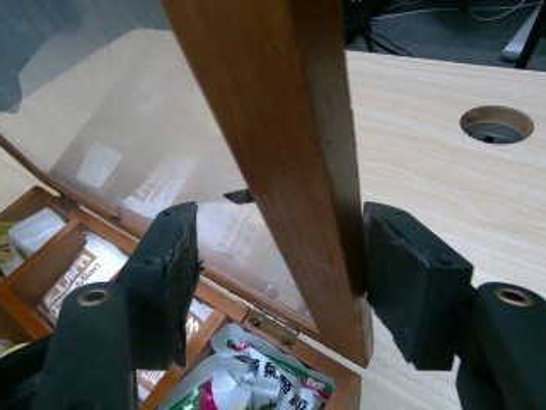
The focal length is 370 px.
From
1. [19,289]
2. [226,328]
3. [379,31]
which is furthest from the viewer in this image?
[379,31]

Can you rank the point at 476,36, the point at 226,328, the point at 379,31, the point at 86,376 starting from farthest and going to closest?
the point at 379,31, the point at 476,36, the point at 226,328, the point at 86,376

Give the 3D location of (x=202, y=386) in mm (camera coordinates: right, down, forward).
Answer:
(-31, 80, 160)

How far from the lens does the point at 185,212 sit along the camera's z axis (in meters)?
0.093

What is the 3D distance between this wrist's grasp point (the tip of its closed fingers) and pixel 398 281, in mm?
42

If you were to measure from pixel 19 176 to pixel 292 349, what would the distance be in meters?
0.355

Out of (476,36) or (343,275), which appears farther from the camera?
(476,36)

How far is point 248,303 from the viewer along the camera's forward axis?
174 mm

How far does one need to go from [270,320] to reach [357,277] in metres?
0.092

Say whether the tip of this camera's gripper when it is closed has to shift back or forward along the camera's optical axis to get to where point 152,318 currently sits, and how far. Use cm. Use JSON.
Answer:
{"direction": "back", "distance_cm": 4.2}

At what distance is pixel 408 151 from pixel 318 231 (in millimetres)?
257

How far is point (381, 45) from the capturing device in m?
1.621

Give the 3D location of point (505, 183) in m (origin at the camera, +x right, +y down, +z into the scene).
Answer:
(0.160, -0.015, 0.266)

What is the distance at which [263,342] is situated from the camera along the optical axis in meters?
0.164

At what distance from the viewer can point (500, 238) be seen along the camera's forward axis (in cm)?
23.8

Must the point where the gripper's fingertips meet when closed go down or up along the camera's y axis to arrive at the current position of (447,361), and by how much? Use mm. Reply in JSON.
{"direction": "down", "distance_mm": 25}

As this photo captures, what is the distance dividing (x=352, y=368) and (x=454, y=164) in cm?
17.1

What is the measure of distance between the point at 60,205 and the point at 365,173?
225mm

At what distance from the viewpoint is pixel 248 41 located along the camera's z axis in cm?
4.1

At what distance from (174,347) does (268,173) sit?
4.2 cm

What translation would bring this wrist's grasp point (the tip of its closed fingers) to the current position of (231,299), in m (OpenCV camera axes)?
(-0.021, 0.039, 0.064)

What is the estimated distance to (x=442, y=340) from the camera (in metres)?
0.074

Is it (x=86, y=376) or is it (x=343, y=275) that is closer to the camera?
(x=86, y=376)

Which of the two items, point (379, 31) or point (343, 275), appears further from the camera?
point (379, 31)

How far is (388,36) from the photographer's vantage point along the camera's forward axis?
5.482 feet

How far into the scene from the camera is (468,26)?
1614 mm

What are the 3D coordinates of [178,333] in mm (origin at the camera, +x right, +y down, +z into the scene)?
(-20, 28, 78)
